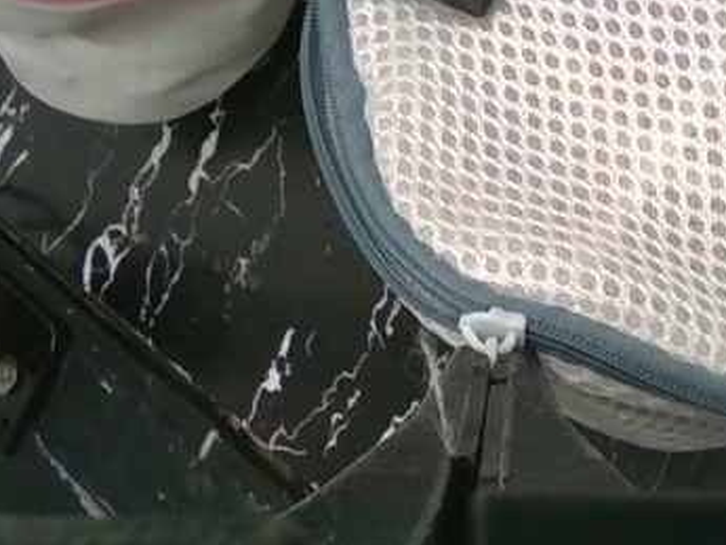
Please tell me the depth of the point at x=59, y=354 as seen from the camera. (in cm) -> 47.4 centimeters
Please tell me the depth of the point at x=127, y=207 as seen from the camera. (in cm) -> 46.4 centimeters
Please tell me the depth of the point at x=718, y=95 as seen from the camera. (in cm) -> 14.1 centimeters
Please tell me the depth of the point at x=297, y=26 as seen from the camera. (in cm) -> 40.9 centimeters
